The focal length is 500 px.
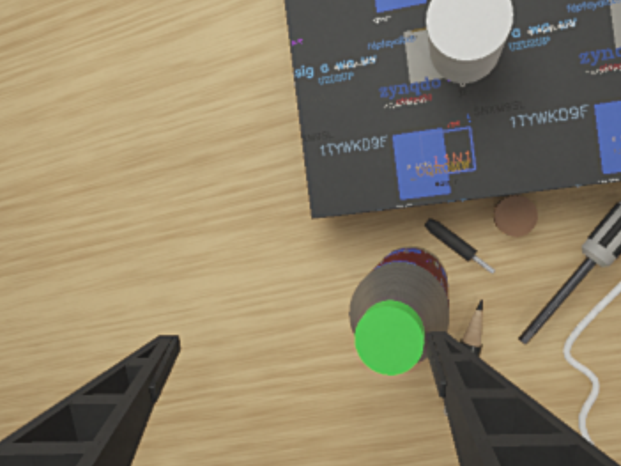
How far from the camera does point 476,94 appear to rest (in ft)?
0.99

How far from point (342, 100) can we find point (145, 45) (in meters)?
0.19

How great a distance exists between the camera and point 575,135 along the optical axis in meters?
0.29

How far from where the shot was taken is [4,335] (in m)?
0.46

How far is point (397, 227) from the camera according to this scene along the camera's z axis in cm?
36.6

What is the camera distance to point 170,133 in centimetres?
40.8

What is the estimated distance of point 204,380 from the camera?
16.37 inches

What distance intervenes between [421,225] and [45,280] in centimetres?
32.3

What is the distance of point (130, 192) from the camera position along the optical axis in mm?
422

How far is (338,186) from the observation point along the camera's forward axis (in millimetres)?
330

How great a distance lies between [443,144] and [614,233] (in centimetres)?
12.3

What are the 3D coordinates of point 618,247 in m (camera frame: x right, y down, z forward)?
(0.197, 0.009, 0.309)

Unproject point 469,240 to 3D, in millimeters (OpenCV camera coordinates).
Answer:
(114, 5, 353)
